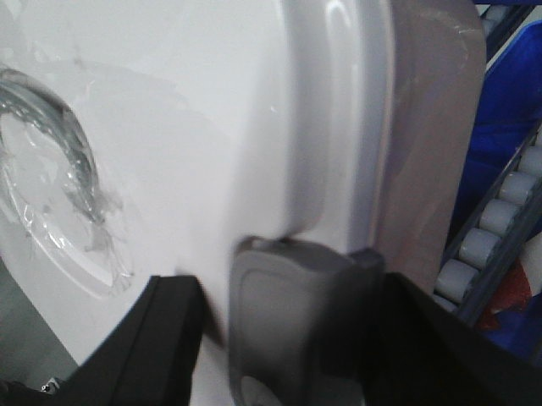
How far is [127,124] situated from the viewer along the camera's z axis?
0.375 feet

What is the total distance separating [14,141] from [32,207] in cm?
3.3

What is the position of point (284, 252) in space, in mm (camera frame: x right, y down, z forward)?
(3, 13, 84)

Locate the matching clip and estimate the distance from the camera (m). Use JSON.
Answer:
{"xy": [296, 280], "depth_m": 0.079}

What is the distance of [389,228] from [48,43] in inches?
4.43

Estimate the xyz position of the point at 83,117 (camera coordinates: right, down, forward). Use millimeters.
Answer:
(-58, -22, 132)

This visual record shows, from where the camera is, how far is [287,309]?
0.083 metres

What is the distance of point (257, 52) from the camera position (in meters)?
0.077

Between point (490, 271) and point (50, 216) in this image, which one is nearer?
point (50, 216)

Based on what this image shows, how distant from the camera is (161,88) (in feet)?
0.324

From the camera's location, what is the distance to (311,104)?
0.077 m

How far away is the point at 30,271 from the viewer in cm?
23.1

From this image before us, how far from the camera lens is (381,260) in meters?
0.088

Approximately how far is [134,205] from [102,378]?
6.5 centimetres

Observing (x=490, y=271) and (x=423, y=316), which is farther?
(x=490, y=271)

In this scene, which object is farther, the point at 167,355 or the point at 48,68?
the point at 48,68

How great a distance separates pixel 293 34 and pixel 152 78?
4.2 cm

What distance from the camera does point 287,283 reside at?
0.268 ft

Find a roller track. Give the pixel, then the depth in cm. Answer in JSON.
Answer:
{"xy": [500, 220], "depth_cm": 33.3}
